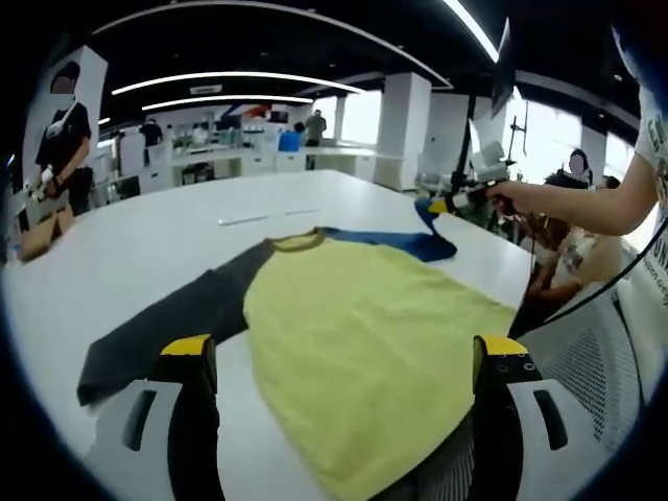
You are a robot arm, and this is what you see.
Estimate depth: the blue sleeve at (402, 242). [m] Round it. around 0.49 metres
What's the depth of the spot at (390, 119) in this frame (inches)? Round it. around 142 inches
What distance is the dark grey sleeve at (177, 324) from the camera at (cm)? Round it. around 22 centimetres
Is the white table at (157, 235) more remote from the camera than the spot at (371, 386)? yes
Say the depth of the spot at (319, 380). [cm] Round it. around 20 centimetres
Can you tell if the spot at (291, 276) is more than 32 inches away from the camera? no
